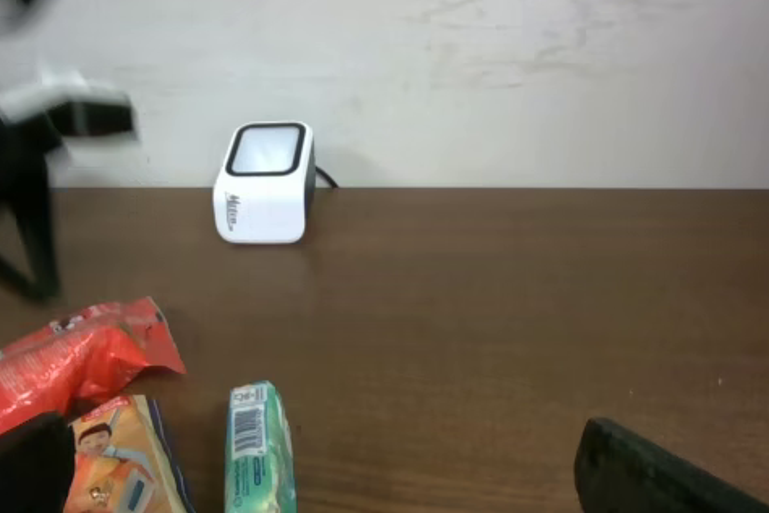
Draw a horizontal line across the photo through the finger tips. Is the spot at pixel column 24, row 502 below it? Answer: Yes.
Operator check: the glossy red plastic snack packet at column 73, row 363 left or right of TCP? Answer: Left.
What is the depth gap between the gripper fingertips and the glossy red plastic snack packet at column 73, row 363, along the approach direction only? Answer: About 18.8 centimetres.
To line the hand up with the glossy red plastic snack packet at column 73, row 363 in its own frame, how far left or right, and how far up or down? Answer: Left by 15.2 centimetres, then down by 12.4 centimetres.
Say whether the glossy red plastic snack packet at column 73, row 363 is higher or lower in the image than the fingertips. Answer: Higher.
